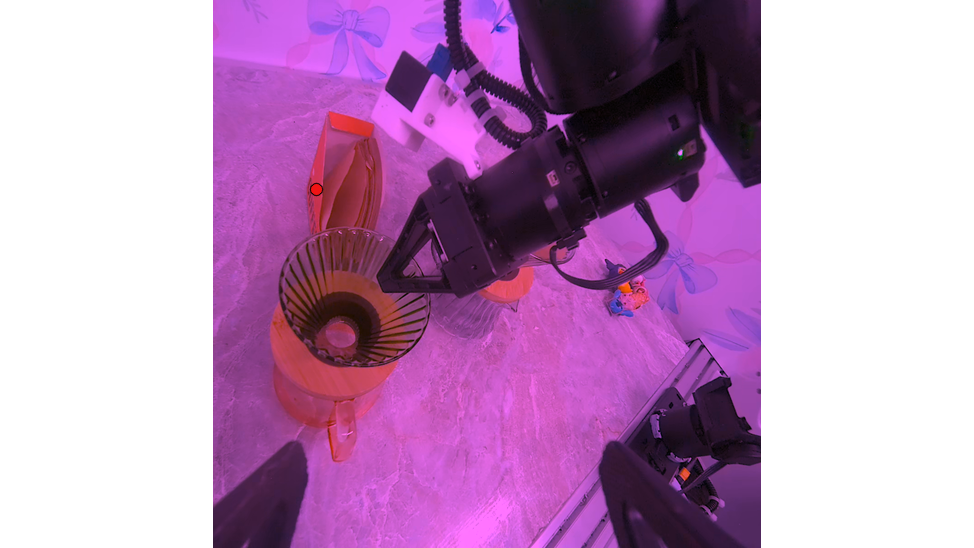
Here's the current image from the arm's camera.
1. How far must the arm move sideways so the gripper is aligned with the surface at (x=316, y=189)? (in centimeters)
16 cm to the left.
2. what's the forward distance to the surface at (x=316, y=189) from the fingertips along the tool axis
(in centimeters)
31 cm.
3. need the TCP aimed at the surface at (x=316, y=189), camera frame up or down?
Up.
